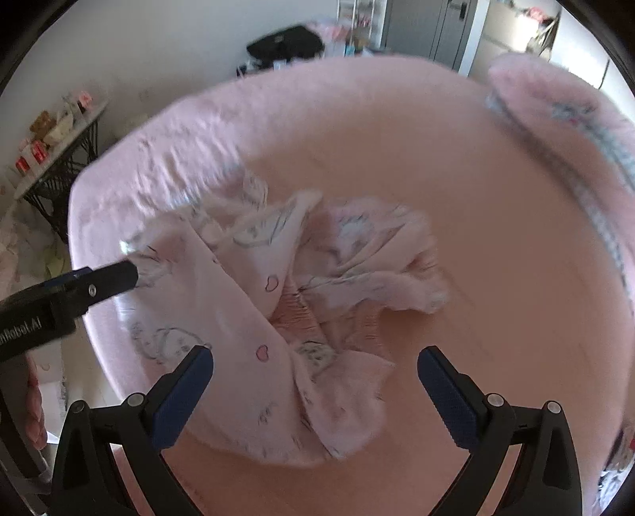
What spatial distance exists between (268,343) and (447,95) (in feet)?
2.644

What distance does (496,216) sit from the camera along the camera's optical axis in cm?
28.5

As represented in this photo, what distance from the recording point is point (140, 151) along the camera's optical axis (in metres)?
0.331

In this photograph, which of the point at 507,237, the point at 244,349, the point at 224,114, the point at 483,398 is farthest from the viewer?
the point at 224,114

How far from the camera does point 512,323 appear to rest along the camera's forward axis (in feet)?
0.693

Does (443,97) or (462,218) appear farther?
(443,97)

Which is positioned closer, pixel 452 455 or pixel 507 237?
pixel 452 455

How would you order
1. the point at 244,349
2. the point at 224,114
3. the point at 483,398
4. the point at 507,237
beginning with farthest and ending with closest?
the point at 224,114
the point at 507,237
the point at 244,349
the point at 483,398

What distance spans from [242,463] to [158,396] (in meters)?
0.145

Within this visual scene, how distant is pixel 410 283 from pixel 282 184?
200 mm

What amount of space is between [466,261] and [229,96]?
1.863 ft

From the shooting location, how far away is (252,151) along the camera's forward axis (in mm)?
321

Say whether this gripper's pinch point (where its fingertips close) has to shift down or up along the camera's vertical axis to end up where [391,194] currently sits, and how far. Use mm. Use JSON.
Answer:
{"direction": "up", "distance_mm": 134}

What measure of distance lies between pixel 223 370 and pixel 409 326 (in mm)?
163

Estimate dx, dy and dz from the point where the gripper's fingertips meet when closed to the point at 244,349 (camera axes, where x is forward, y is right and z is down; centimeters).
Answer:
(0.9, -4.4, 1.0)

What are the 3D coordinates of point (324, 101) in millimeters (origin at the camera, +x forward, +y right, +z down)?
(409, 18, -346)

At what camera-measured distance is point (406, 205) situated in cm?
28.0

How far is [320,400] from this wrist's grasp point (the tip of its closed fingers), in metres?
0.043

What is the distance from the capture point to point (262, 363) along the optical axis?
13.6cm

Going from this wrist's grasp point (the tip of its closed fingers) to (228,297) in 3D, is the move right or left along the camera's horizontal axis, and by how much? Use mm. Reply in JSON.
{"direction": "left", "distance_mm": 55}

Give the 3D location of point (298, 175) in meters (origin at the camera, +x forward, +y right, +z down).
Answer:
(0.297, -0.022, -0.124)

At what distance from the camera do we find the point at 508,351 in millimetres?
196

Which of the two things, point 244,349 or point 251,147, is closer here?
point 244,349

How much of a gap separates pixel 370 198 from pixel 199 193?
216 mm

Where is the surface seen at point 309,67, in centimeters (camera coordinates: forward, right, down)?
(53.4, -2.0, -60.4)

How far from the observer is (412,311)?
0.715 feet

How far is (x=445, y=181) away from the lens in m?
0.309
